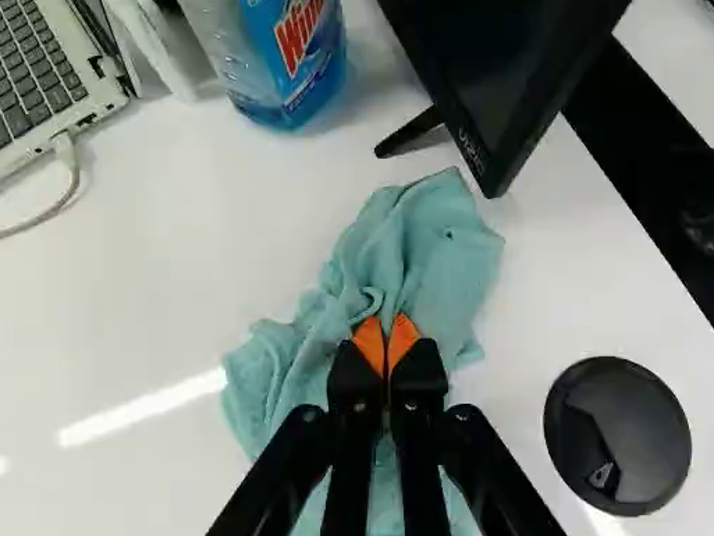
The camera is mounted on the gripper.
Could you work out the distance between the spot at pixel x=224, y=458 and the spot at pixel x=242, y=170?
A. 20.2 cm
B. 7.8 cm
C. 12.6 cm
A.
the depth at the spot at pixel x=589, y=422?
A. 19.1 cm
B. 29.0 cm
A.
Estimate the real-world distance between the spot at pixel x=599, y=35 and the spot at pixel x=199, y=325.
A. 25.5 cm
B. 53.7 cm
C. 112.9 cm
A.
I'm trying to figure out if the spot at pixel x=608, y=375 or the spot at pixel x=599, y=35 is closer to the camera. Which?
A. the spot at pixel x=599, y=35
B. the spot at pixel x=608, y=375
A.
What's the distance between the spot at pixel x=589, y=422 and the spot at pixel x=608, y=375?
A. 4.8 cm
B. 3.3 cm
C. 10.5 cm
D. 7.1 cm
B.
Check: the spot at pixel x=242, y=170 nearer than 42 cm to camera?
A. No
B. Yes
B.
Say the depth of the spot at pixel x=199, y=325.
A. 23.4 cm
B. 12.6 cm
A.
